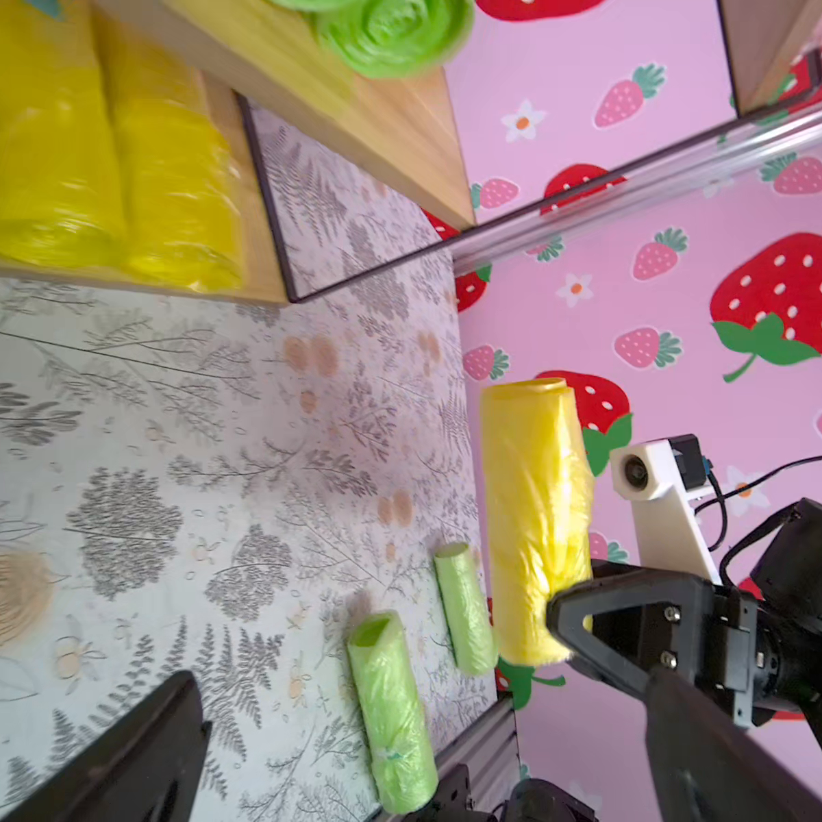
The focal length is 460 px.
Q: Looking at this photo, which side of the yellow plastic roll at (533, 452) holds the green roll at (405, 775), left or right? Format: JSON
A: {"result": "left"}
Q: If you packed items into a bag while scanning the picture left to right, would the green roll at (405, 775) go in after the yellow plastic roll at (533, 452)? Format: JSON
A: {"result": "no"}
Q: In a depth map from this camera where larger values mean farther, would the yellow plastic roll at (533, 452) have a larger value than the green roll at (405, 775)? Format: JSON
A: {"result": "no"}
